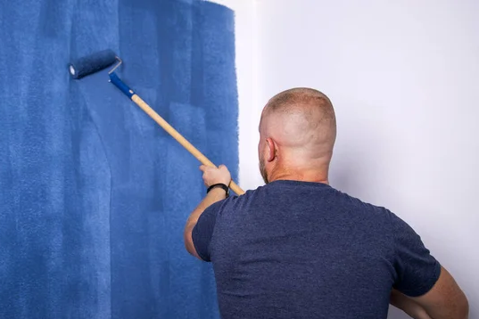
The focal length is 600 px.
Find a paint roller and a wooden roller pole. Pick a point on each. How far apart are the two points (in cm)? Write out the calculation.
Paint roller: pixel (115, 80), depth ≈ 180.7 cm
Wooden roller pole: pixel (180, 138), depth ≈ 178.3 cm
Gap across the image ≈ 26.7 cm
Depth gap = 180.7 − 178.3 = 2.4 cm
Total distance = √(gap across the image² + depth gap²) = √(26.7² + 2.4²) = 26.8 cm
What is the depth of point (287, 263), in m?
1.181
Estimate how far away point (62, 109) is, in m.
1.722
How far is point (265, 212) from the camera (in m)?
1.219
